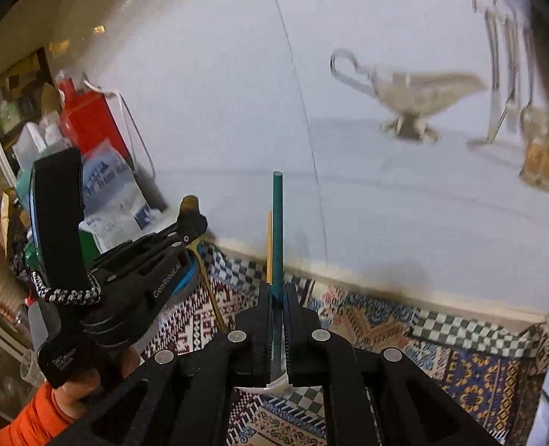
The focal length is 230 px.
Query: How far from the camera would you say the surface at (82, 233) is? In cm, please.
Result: Approx. 31.9 cm.
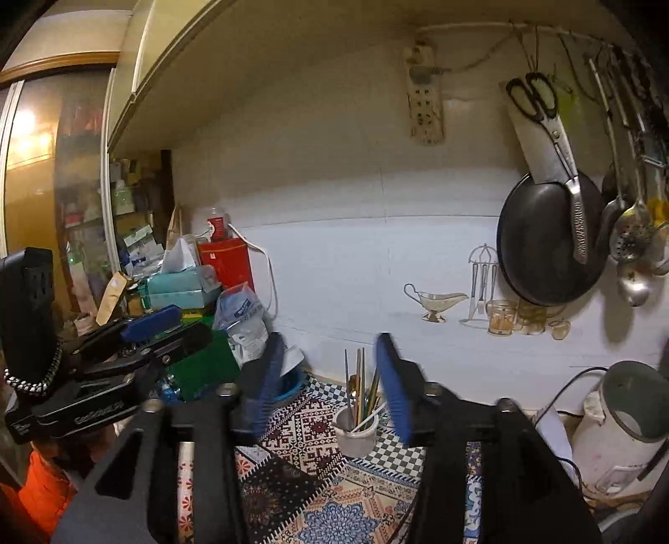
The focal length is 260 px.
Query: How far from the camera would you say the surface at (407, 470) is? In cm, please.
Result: Approx. 39.4 cm.
